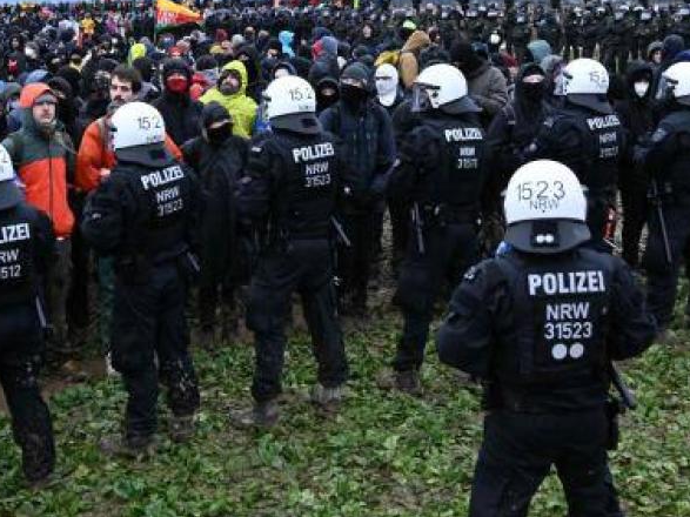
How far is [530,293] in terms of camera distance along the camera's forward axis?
529 centimetres

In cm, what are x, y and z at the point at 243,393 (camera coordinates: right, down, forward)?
(-90, 120, 969)

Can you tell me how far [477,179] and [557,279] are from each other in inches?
158

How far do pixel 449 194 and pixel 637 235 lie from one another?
4.47 metres

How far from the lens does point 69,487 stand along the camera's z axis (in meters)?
7.93

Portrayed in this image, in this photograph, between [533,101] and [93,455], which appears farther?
[533,101]

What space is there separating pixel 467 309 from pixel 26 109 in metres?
5.67

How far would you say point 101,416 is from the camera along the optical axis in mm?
9213

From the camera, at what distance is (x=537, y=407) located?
213 inches

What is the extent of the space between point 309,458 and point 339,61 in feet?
32.2

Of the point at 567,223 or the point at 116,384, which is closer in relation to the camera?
the point at 567,223

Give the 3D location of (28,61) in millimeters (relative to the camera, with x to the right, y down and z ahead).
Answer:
(-5208, -3251, 17909)

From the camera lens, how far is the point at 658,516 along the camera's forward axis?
7.42m

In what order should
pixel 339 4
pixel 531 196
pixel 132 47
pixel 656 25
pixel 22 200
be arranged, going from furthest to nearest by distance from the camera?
pixel 339 4, pixel 656 25, pixel 132 47, pixel 22 200, pixel 531 196

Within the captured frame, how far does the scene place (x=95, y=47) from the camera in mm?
21746

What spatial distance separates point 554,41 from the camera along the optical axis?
114 feet

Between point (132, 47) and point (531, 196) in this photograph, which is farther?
point (132, 47)

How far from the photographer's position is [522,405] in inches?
214

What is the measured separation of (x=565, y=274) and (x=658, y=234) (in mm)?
5902

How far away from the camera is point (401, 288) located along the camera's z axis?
9377mm

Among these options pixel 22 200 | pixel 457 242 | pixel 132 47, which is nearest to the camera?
pixel 22 200

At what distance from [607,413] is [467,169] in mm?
3944

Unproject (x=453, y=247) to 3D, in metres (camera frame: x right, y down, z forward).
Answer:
(0.93, -0.10, 9.26)
